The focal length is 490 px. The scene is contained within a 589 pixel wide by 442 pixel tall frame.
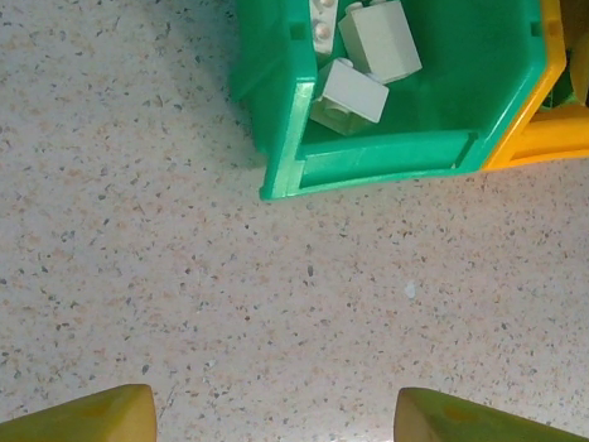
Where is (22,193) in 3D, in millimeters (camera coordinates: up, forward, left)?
(12, 206, 118)

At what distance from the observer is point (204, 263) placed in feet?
0.776

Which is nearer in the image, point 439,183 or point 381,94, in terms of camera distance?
point 381,94

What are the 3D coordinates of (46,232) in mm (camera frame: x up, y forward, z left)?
(-5, 209, 109)

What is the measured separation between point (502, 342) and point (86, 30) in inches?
11.38

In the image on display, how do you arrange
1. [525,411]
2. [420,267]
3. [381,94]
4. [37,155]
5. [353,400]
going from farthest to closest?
[525,411] → [420,267] → [353,400] → [381,94] → [37,155]

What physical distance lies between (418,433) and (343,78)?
0.600 feet

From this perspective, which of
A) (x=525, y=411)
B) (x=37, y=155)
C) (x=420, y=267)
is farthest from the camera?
(x=525, y=411)

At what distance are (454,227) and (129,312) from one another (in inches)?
7.49

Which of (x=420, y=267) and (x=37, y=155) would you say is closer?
(x=37, y=155)

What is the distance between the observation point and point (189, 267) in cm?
23.3

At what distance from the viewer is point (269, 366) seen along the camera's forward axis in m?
0.247

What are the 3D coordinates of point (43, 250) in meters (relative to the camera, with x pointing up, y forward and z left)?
(-0.013, 0.208, 0.110)

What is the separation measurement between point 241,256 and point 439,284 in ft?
0.400

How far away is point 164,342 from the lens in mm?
227

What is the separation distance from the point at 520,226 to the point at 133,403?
0.961 ft

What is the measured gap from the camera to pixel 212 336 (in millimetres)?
236

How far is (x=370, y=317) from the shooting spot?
27.1 cm

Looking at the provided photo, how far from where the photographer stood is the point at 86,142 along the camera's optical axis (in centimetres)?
21.7

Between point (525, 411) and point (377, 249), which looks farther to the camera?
point (525, 411)

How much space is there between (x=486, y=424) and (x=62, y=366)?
0.628 ft

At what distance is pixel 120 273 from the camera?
22.1cm

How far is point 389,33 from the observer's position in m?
0.261
